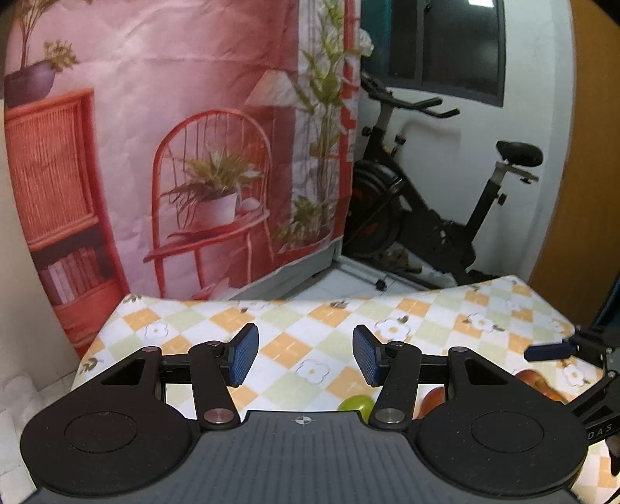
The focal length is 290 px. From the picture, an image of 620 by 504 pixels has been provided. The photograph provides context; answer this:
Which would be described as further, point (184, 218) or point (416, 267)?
point (416, 267)

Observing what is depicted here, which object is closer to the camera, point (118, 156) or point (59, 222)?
point (59, 222)

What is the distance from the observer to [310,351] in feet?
1.290

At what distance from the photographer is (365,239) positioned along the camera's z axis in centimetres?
144.5

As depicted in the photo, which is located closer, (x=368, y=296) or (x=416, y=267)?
(x=368, y=296)

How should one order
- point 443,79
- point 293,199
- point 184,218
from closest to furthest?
point 184,218, point 293,199, point 443,79

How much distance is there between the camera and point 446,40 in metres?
1.073

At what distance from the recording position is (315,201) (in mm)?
1142

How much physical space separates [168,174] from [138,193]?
0.299 ft

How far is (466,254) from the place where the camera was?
1153mm

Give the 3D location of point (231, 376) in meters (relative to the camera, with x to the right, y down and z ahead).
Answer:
(-0.025, 0.039, 0.092)

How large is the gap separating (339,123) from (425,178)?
1.990 feet

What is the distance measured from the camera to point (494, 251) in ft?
4.193

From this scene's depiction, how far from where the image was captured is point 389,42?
1.311m

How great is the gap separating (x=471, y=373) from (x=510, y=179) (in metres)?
1.461

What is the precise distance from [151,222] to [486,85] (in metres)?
1.577

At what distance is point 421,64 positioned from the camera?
1238 millimetres

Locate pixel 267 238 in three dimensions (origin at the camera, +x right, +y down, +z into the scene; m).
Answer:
(-0.129, -0.085, 1.000)

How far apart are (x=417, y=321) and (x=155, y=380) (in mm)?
453

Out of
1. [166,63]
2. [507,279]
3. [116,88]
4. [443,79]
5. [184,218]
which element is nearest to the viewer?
[116,88]

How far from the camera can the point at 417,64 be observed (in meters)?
1.254

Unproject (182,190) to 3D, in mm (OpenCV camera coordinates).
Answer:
(-311, -185, 679)

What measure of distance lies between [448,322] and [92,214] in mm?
741
